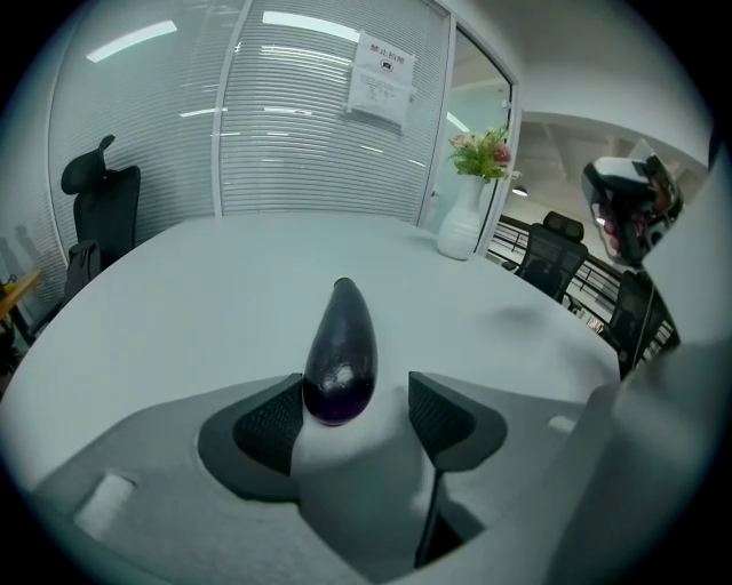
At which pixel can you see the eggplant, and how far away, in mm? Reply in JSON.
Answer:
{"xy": [340, 350], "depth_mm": 95}

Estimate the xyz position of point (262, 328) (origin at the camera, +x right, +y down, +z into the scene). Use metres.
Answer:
(-0.096, 0.036, 0.147)

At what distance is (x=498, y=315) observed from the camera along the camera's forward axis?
21.3cm

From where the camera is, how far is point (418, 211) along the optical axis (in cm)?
102.7

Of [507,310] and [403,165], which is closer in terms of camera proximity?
[507,310]

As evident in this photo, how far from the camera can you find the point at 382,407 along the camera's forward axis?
0.102m

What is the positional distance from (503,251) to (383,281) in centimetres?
242.2

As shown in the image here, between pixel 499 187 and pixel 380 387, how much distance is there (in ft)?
6.533

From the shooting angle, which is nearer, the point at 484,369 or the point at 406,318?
the point at 484,369

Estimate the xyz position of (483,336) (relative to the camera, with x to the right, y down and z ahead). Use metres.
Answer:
(0.137, 0.053, 0.174)

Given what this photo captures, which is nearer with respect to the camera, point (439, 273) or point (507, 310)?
point (507, 310)

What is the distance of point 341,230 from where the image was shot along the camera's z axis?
1.603 ft

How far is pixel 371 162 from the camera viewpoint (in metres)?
0.761

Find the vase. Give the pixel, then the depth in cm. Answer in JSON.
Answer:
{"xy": [464, 227], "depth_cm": 36.5}

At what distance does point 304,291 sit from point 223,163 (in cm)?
79.0

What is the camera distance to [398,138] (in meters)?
0.738

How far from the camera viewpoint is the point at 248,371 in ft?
0.356

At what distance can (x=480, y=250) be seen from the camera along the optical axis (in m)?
1.544

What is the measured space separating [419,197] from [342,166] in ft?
1.686
